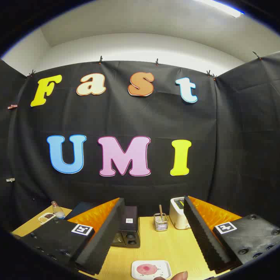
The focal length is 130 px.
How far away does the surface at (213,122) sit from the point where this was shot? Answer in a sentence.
The estimated depth of the surface at (213,122) from the camera is 91.2 cm.
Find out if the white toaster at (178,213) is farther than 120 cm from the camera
no
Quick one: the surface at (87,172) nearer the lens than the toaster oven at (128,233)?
no
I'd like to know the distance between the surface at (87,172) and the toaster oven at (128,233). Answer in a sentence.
From the surface at (87,172) to the toaster oven at (128,233) it is 56.1 cm.
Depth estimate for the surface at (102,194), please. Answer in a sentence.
From where the picture was taken, the surface at (102,194) is about 81.4 cm away.
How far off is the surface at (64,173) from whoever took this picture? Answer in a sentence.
The camera depth at the surface at (64,173) is 79.7 cm.
